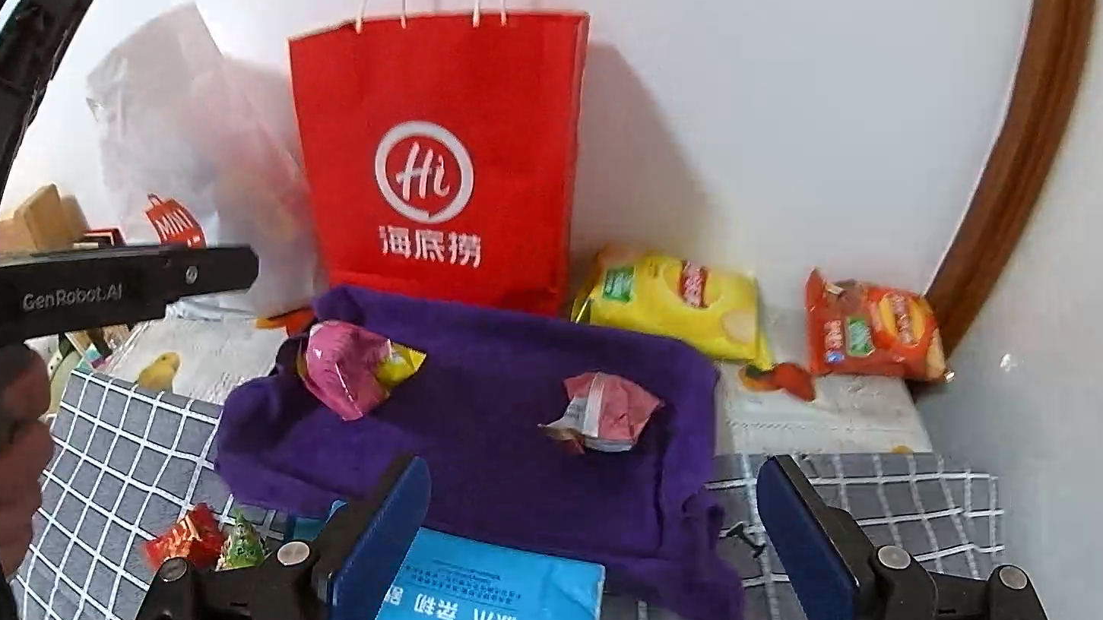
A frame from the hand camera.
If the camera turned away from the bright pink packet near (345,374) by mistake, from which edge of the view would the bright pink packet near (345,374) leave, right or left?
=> left
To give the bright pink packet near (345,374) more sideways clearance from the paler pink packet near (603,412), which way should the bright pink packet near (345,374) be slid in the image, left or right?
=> left
